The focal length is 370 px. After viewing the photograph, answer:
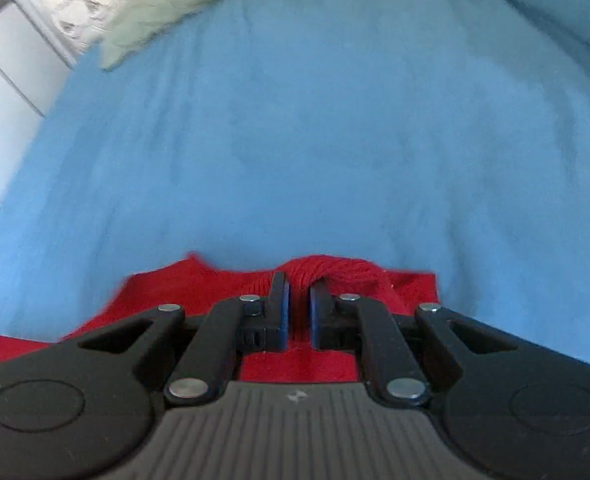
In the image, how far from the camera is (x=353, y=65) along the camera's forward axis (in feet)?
1.195

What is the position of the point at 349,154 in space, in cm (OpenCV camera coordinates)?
(4.6, -7.2, 30.3)

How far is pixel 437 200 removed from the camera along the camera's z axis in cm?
24.4

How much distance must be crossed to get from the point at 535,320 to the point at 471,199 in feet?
0.313

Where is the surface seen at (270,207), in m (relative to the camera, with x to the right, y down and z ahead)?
(-0.021, -0.027, 0.313)

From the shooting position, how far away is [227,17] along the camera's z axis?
24.74 inches

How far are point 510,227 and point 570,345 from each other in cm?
8.6

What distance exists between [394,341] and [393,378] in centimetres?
1.5

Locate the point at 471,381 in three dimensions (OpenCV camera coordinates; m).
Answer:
(0.032, 0.027, 0.059)

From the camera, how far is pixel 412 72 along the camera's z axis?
12.44 inches

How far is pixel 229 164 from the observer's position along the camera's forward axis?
0.369 m

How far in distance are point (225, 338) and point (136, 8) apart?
101.8 centimetres

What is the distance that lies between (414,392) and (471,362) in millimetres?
16

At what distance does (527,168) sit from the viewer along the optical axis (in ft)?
0.711

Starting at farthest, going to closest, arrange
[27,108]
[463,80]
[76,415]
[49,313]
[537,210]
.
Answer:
[27,108] → [49,313] → [463,80] → [537,210] → [76,415]

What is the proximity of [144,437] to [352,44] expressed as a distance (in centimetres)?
43.3

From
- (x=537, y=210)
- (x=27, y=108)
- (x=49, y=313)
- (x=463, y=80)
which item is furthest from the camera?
(x=27, y=108)

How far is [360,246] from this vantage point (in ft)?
0.838

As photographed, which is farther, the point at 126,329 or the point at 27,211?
the point at 27,211

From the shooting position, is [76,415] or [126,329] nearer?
[76,415]

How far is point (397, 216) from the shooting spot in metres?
0.254

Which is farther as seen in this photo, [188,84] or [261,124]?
[188,84]

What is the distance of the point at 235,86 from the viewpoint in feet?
1.487
